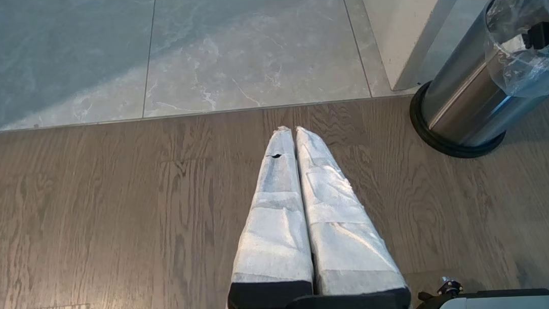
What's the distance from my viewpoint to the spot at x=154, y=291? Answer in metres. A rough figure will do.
0.67
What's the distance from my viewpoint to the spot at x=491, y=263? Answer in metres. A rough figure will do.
0.70
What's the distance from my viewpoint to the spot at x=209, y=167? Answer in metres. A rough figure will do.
0.79
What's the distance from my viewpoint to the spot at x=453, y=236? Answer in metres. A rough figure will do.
0.72
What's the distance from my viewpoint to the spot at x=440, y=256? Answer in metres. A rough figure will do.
0.70
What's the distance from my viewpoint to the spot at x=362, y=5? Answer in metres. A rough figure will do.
1.05
